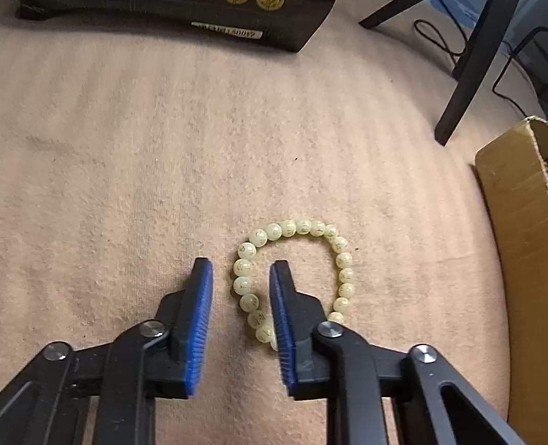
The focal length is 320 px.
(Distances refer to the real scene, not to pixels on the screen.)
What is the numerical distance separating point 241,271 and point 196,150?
6.2cm

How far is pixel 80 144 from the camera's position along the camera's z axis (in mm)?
129

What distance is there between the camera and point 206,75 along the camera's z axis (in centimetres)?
16.5

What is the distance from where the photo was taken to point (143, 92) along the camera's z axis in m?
0.149

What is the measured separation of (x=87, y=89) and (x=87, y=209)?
72 millimetres

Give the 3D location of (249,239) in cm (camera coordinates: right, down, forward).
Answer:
(-1.1, 0.7, 14.0)

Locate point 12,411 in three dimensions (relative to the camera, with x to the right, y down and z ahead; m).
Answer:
(-0.054, 0.045, 0.042)

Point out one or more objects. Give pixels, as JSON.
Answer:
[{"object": "pale yellow bead bracelet", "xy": [297, 270]}, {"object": "tray", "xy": [544, 275]}, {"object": "tripod", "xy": [484, 20]}]

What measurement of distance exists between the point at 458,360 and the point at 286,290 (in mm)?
138

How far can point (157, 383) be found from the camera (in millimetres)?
65

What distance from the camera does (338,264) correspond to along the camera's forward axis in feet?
0.493

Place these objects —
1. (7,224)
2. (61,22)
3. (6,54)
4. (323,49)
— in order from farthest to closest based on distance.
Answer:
(323,49) > (61,22) > (6,54) > (7,224)

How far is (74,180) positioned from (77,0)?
0.122m

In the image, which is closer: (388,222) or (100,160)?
(100,160)

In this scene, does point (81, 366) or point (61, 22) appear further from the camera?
point (61, 22)

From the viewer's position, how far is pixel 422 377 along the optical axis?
0.064 metres

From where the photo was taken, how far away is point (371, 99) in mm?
204

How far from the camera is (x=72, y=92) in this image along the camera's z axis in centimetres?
13.5
